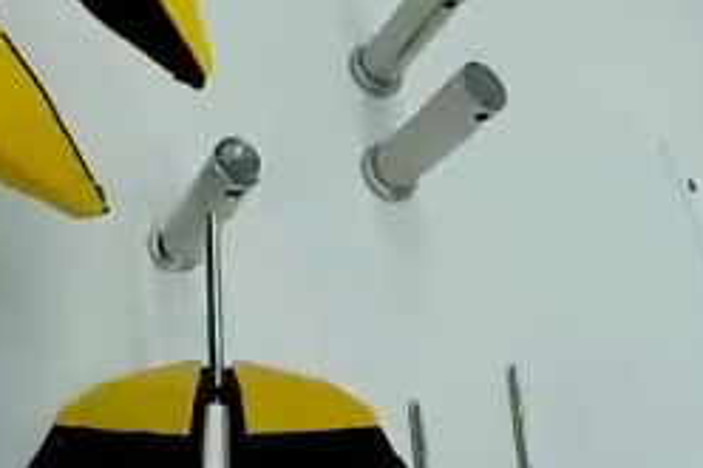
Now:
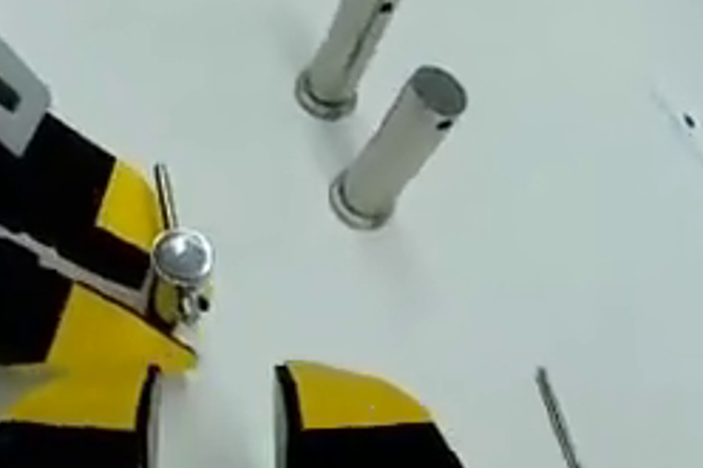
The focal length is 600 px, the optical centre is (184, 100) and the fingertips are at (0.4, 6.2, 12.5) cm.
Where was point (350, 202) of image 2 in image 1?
[379, 173]
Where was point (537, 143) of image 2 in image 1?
[553, 164]
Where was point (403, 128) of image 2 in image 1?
[441, 115]
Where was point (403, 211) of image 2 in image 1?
[425, 191]
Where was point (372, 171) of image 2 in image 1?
[404, 150]
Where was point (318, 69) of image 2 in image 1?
[374, 48]
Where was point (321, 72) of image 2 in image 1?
[376, 51]
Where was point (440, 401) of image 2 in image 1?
[419, 375]
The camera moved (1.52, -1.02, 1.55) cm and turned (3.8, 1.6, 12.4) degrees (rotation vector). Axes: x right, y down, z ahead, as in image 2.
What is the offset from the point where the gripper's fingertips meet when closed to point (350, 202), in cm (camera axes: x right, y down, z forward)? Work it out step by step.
Same point in image 1: (379, 173)
Lens distortion: too large to triangulate
Depth ≈ 20.3 cm
Right of the camera ≈ 5.8 cm
Down from the camera ≈ 3.6 cm
From the fingertips = (right, down, depth) - fingertips = (5.8, 3.6, 20.3) - (0.4, 6.2, 12.5) = (5.4, -2.6, 7.8) cm
Would the fingertips close on that exact spot? no
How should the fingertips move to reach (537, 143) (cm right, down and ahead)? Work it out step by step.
Same point in image 1: (553, 164)
Lens distortion: too large to triangulate
Depth ≈ 24.5 cm
Right of the camera ≈ 16.5 cm
Down from the camera ≈ 2.0 cm
From the fingertips = (right, down, depth) - fingertips = (16.5, 2.0, 24.5) - (0.4, 6.2, 12.5) = (16.1, -4.2, 12.0) cm
Would the fingertips close on that exact spot? no
